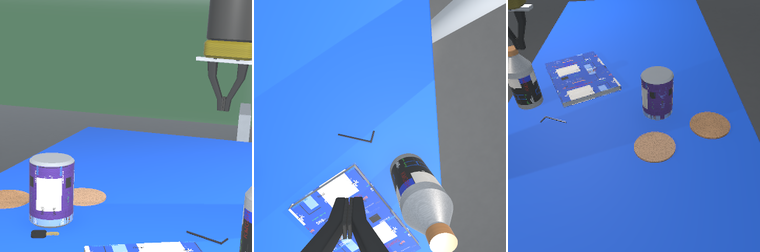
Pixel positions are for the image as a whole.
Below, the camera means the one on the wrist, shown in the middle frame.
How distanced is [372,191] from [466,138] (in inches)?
34.55

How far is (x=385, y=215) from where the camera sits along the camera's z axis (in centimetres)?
34.5

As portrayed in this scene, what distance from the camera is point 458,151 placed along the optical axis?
1056mm

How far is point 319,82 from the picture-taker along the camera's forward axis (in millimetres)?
281

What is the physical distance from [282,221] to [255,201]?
0.07 metres

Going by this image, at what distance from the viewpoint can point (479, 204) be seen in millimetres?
1172

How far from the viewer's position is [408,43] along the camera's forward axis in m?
0.28

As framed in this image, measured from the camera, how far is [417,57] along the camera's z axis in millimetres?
287

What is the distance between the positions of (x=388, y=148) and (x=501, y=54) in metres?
0.95

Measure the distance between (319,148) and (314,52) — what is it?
0.559ft

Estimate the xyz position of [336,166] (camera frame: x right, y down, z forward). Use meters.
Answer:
(-0.086, 0.079, 0.324)

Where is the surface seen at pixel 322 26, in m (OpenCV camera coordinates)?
(-0.092, -0.157, 0.260)

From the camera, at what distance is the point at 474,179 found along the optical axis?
3.665 feet

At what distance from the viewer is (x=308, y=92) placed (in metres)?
0.28
